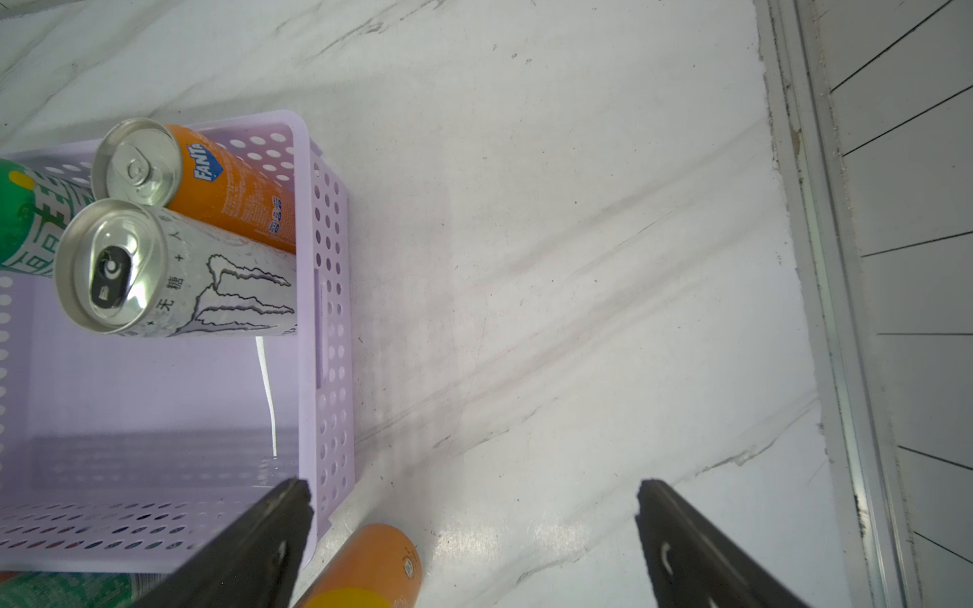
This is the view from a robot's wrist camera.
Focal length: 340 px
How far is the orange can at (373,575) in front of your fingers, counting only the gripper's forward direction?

Roughly 5.2cm ahead of the tips.

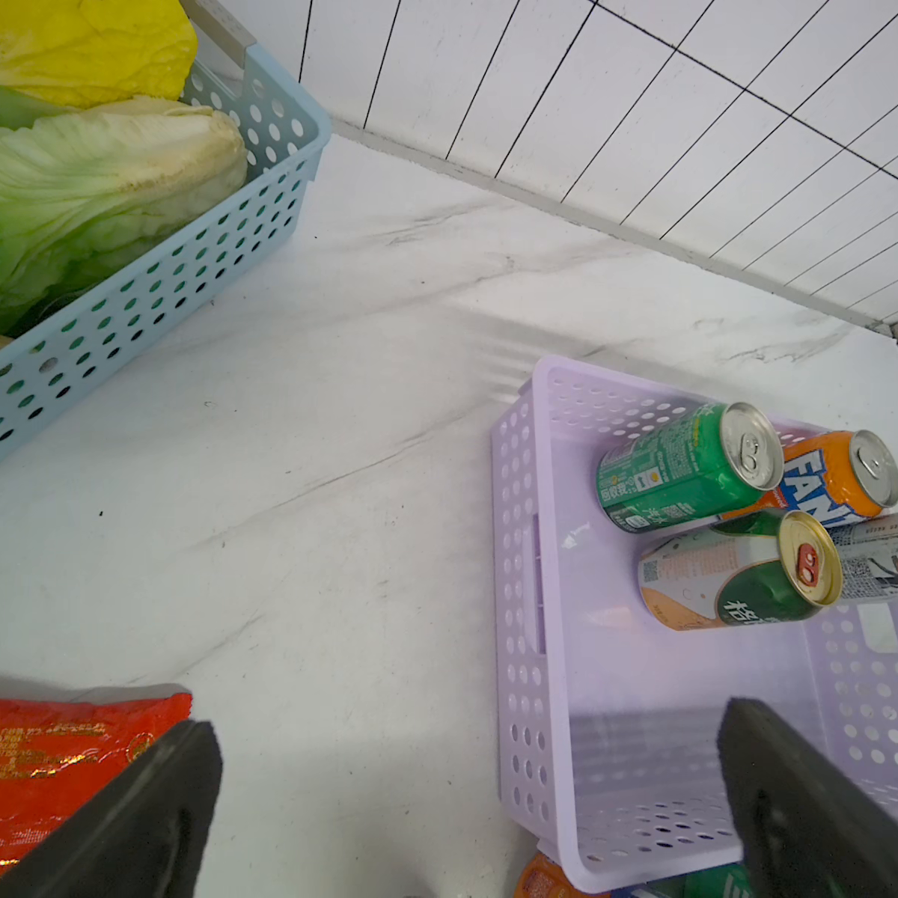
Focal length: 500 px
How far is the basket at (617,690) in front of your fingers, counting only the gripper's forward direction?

Roughly 18.1cm ahead of the tips.

